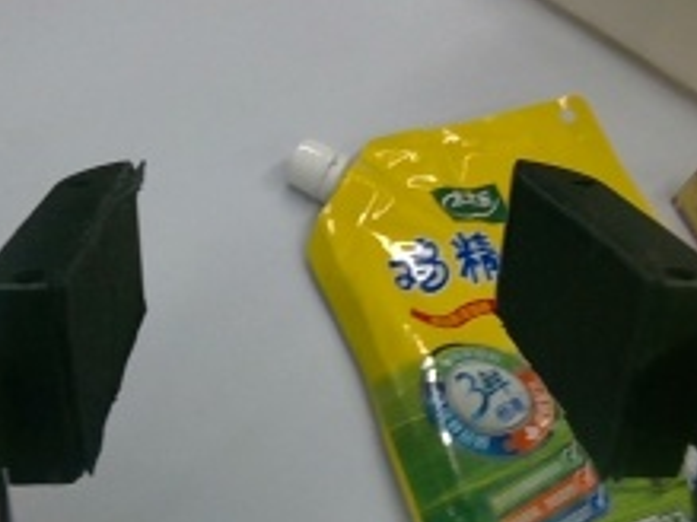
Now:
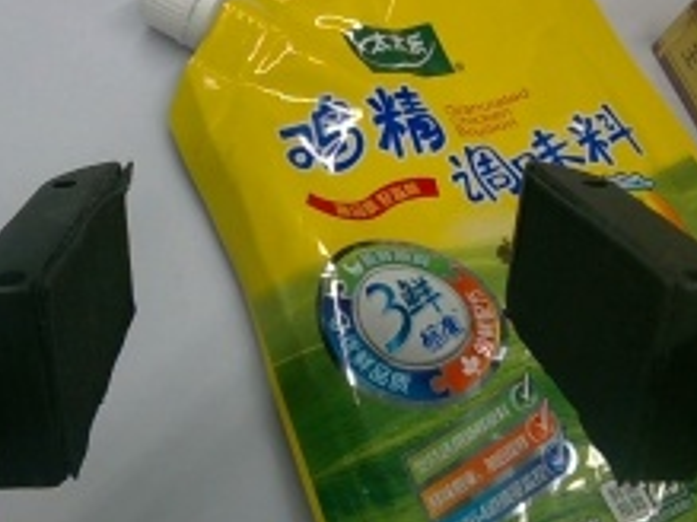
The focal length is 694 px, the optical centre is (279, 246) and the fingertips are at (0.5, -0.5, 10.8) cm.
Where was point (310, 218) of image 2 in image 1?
[412, 325]
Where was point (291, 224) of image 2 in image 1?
[399, 329]
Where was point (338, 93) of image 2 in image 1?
[429, 236]
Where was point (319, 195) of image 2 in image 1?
[419, 310]
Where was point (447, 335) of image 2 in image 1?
[514, 411]
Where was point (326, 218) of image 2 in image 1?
[424, 325]
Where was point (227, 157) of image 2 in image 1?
[351, 281]
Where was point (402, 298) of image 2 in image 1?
[481, 384]
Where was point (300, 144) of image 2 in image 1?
[403, 273]
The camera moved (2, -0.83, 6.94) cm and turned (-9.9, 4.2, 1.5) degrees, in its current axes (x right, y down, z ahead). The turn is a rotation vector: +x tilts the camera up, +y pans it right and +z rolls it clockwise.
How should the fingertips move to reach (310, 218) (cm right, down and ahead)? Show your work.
Same point in image 1: (412, 325)
Lens distortion: small
Corrected for the turn = (412, 325) rotated by (9.9, -4.2, -1.5) degrees = (360, 202)
Disparity in x = 360 − 310 = 50 px
Pixels from centre = 360 − 279 = 81 px
Depth = (focal length × move right − pixels from centre × move ahead) ÷ disparity = (694 × 2 − 81 × 6.94) ÷ 50 = (1388 − 562.14) ÷ 50 = 825.86 ÷ 50 = 16.5 cm
Right of the camera = (x − centre x) × depth ÷ focal length = (310 − 279) × 16.5 ÷ 694 = 0.7 cm
Down from the camera = (y − centre y) × depth ÷ focal length = (218 − 246) × 16.5 ÷ 694 = -0.7 cm
From the fingertips = (right, down, depth) − fingertips = (0.7, -0.7, 16.5) − (0.5, -0.5, 10.8) = (0.2, -0.2, 5.7) cm
Between the fingers? no
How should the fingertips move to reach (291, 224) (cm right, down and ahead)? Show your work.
Same point in image 1: (399, 329)
Lens distortion: small
Corrected for the turn = (399, 329) rotated by (9.9, -4.2, -1.5) degrees = (347, 206)
Disparity in x = 347 − 291 = 56 px
Pixels from centre = 347 − 279 = 68 px
Depth = (focal length × move right − pixels from centre × move ahead) ÷ disparity = (694 × 2 − 68 × 6.94) ÷ 56 = (1388 − 471.92) ÷ 56 = 916.08 ÷ 56 = 16.4 cm
Right of the camera = (x − centre x) × depth ÷ focal length = (291 − 279) × 16.4 ÷ 694 = 0.3 cm
Down from the camera = (y − centre y) × depth ÷ focal length = (224 − 246) × 16.4 ÷ 694 = -0.5 cm
From the fingertips = (right, down, depth) − fingertips = (0.3, -0.5, 16.4) − (0.5, -0.5, 10.8) = (-0.2, 0.0, 5.6) cm
Between the fingers? no
